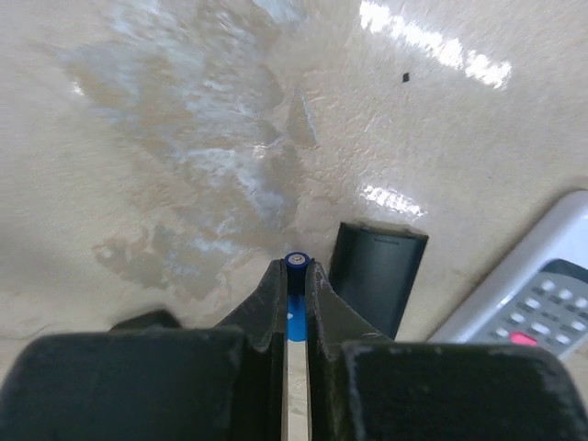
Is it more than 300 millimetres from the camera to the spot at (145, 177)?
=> no
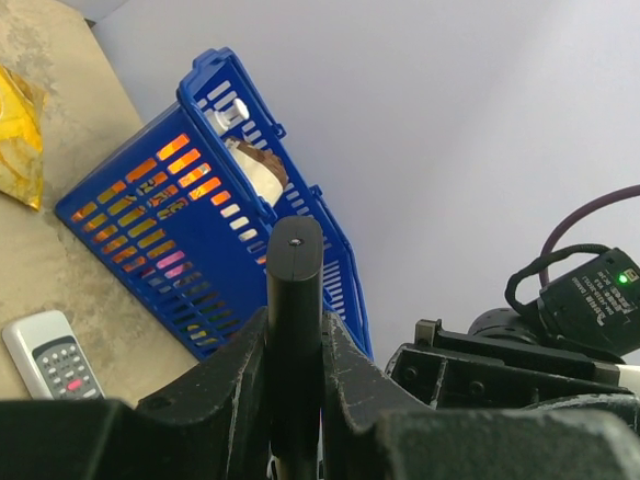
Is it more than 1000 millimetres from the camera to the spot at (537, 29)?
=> no
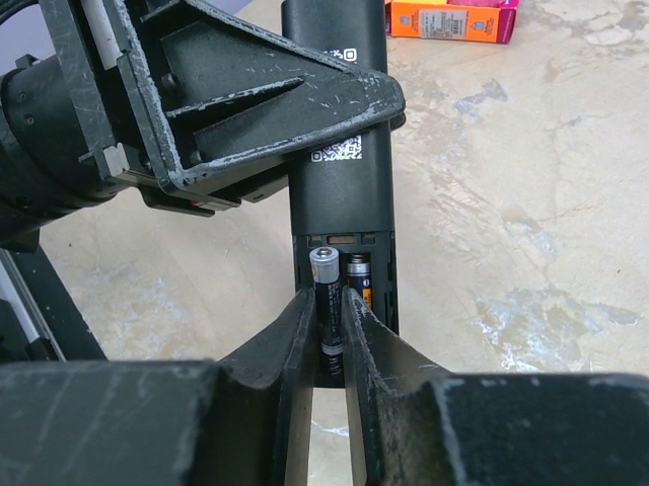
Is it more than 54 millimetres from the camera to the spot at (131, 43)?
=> yes
